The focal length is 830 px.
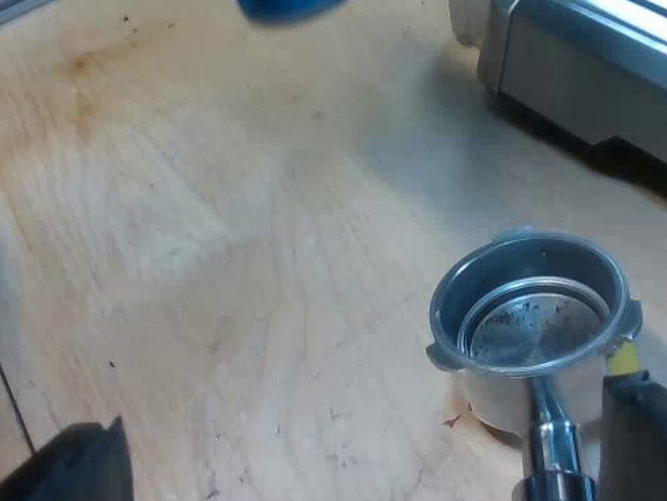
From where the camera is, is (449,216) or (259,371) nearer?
(259,371)

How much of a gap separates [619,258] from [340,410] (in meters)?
0.118

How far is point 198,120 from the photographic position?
427mm

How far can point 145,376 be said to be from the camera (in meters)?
0.316

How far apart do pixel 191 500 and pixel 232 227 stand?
0.130 metres

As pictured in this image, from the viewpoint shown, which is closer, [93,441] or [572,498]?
[93,441]

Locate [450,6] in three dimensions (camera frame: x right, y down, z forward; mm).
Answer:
(59, -123, 423)

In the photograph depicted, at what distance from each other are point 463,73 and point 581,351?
0.695ft

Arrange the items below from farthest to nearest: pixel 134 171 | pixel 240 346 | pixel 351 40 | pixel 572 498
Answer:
1. pixel 351 40
2. pixel 134 171
3. pixel 240 346
4. pixel 572 498

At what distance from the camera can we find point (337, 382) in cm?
29.5

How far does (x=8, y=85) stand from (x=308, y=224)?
0.237 meters

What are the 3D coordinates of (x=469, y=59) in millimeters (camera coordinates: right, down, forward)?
(68, -95, 417)

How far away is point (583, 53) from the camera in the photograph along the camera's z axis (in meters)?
0.315

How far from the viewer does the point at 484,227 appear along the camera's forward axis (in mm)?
333

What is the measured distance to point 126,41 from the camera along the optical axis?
49.9cm

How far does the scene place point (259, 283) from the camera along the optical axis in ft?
1.109

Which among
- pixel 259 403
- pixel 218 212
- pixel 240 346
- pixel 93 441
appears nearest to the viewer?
pixel 93 441

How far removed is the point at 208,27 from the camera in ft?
1.612

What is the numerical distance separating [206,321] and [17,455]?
0.272ft

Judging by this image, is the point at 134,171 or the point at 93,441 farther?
the point at 134,171

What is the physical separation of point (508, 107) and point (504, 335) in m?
0.148

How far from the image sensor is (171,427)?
11.67 inches

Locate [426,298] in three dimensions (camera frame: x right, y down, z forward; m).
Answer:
(0.035, 0.018, 0.314)
